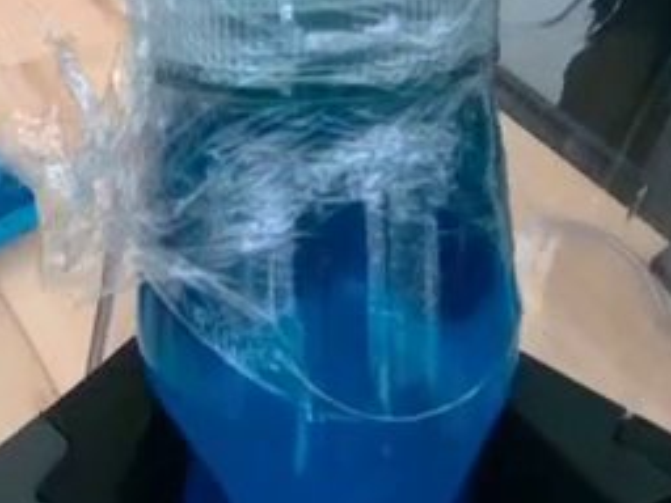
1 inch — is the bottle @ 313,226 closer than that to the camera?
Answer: No
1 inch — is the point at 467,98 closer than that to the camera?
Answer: No
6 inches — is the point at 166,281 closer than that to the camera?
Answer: Yes
